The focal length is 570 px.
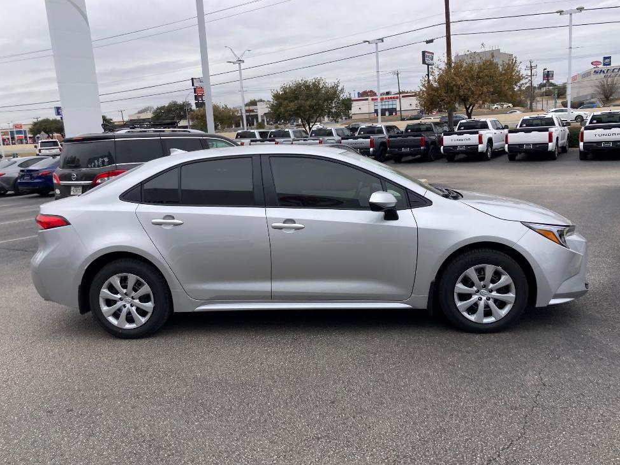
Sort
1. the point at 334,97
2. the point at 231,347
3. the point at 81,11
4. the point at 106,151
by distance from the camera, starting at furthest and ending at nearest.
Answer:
the point at 334,97 > the point at 81,11 > the point at 106,151 > the point at 231,347

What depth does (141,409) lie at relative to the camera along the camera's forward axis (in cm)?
382

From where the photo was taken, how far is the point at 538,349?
4.52 meters

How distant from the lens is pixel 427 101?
34.3 m

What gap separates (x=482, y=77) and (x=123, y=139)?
2757 centimetres

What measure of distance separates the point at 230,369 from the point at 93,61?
24138mm

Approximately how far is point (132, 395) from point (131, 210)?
1681mm

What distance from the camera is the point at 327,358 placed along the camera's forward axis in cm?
454

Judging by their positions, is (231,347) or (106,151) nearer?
(231,347)

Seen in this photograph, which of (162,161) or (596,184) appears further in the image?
(596,184)

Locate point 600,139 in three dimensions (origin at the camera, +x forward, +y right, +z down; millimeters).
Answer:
(21898, 11179, -3583)

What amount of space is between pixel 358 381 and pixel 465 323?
4.16 feet

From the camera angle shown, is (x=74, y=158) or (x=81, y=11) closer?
(x=74, y=158)

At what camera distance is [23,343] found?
5.20 meters

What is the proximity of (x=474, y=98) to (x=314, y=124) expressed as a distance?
75.1 feet

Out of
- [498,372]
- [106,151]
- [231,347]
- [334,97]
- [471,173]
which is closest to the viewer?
[498,372]

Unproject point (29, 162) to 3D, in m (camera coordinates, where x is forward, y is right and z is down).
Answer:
(23.04, -11.24, -2.79)

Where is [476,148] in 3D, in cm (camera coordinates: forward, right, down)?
(2509, 731, -370)

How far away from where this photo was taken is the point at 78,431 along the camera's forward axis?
11.7ft

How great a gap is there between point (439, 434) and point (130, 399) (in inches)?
82.7

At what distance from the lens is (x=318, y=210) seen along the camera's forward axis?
487 cm

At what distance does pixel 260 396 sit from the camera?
3936mm

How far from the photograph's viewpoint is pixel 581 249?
4.93 metres
